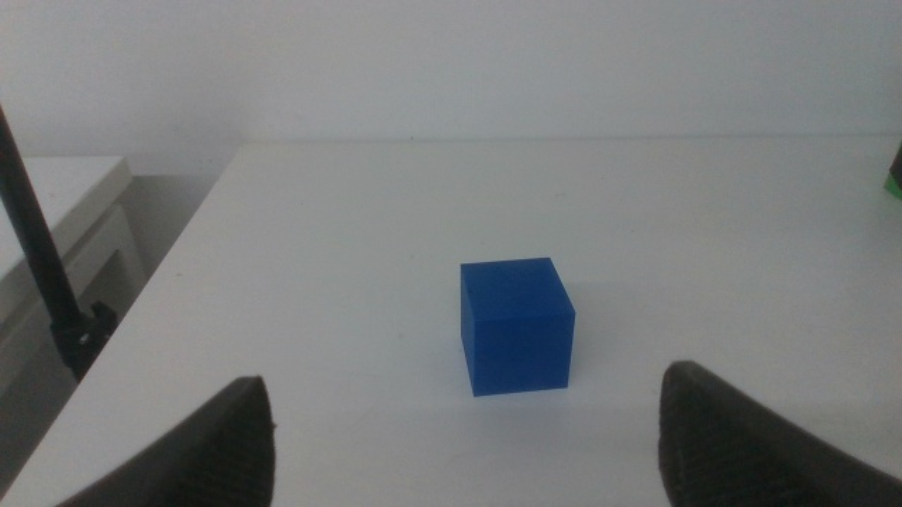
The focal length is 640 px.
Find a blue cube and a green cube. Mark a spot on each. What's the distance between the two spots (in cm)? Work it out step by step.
Blue cube: pixel (516, 323), depth ≈ 30.8 cm
Green cube: pixel (895, 189), depth ≈ 51.9 cm
Gap across the image ≈ 34.0 cm
Depth gap = 51.9 − 30.8 = 21.1 cm
Distance = √(gap across the image² + depth gap²) = √(34.0² + 21.1²) = 40.0 cm
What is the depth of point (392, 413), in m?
0.327
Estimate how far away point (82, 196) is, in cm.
54.0
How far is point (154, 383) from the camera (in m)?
0.351
